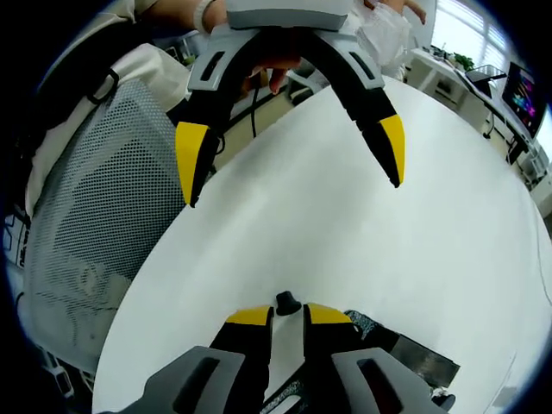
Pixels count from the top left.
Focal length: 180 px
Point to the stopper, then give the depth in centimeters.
(285, 302), 12 cm

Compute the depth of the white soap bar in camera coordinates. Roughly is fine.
not found

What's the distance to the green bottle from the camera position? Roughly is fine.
green bottle not visible

